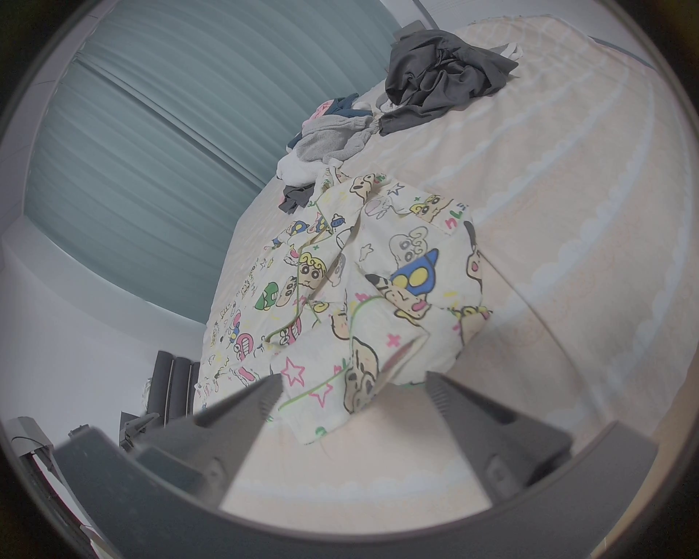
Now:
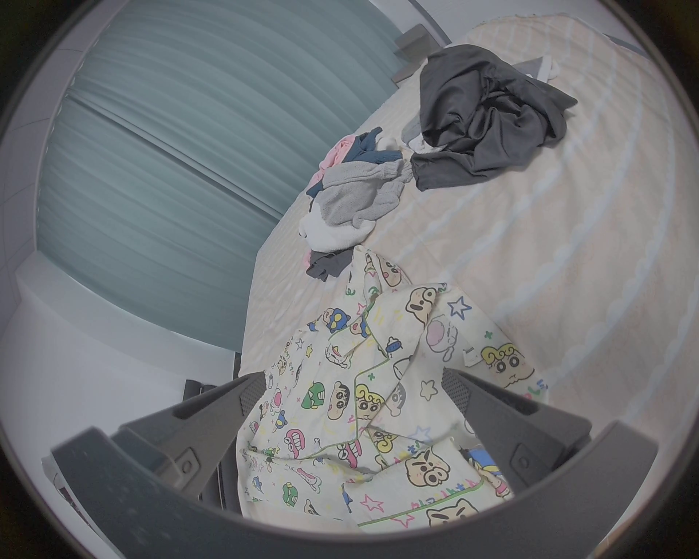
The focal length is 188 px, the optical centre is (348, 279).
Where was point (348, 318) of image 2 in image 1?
[307, 226]
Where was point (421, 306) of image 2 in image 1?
[361, 185]
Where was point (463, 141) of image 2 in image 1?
[417, 94]
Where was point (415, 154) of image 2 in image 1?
[384, 114]
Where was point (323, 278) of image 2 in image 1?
[293, 211]
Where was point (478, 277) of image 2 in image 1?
[413, 170]
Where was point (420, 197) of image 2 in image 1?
[381, 139]
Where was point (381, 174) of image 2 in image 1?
[351, 125]
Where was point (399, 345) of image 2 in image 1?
[342, 221]
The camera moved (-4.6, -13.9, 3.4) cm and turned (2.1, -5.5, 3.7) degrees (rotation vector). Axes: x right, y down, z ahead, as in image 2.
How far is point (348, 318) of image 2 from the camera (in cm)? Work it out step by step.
Match in image 1: (307, 226)
Lens distortion: small
Corrected for the turn = (307, 226) rotated by (-2.1, 5.5, -3.7) degrees = (323, 236)
Parallax in y = 236 - 318 = -82 px
Pixels from centre = 236 - 279 = -43 px
Depth = (focal length * move down - pixels from centre * move ahead) / parallax = (188 * (-13.9) - (-43) * 3.4) / (-82) = (-2613.2 - (-146.2)) / (-82) = -2467 / (-82) = 30.1 cm
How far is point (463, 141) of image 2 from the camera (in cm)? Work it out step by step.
Match in image 1: (417, 94)
Lens distortion: too large to triangulate
Depth: about 22.0 cm
